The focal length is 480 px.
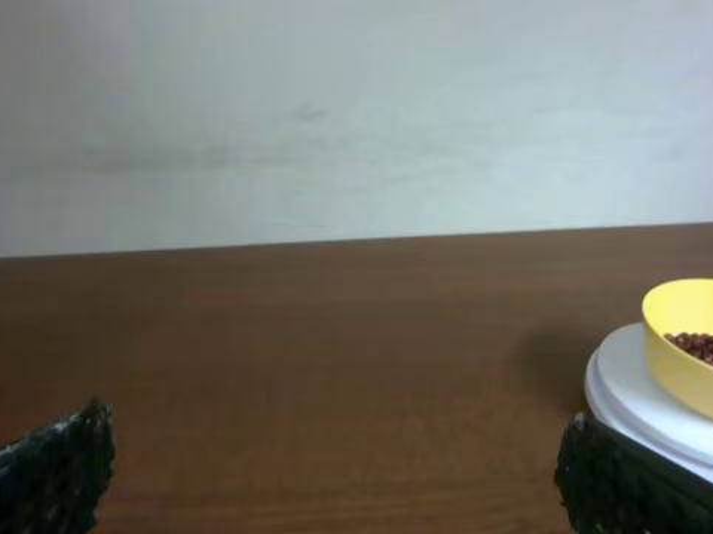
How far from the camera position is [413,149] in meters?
0.602

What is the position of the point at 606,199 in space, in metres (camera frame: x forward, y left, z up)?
(0.638, -0.328, 0.089)

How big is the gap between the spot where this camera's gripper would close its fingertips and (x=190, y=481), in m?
0.283

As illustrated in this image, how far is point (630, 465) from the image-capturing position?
7.8cm

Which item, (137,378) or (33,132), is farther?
(33,132)

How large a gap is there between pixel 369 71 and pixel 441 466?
43.0cm

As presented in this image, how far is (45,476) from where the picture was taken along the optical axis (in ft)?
0.239

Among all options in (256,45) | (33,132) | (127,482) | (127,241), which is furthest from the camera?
(127,241)

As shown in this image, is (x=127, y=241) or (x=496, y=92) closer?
(x=496, y=92)

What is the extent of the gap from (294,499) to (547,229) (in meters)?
0.500

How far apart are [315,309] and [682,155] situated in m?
0.500

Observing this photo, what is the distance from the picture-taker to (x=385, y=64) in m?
0.554

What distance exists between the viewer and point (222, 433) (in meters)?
0.365

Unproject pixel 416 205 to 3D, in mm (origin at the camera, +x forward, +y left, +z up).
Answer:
(638, -79, 81)

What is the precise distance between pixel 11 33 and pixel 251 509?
0.575 metres

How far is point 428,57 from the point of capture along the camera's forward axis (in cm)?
55.1

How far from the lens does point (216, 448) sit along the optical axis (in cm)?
35.3

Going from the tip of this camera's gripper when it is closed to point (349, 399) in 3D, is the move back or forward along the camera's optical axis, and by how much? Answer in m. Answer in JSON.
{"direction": "forward", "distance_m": 0.298}

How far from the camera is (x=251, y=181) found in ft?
2.030

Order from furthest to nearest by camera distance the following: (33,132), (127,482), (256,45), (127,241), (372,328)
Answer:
(127,241) → (33,132) → (256,45) → (372,328) → (127,482)

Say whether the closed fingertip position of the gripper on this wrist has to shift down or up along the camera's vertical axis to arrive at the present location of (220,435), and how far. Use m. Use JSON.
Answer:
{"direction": "down", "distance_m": 0.095}

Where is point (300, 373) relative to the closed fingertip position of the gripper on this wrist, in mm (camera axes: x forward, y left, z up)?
(327, 46, -59)

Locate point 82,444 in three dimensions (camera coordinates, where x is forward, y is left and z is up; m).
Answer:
(0.083, 0.048, -0.031)

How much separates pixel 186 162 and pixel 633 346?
0.524 m

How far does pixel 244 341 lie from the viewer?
468 mm

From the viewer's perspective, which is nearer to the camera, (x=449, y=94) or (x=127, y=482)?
(x=127, y=482)

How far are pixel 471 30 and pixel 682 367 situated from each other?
0.410 meters
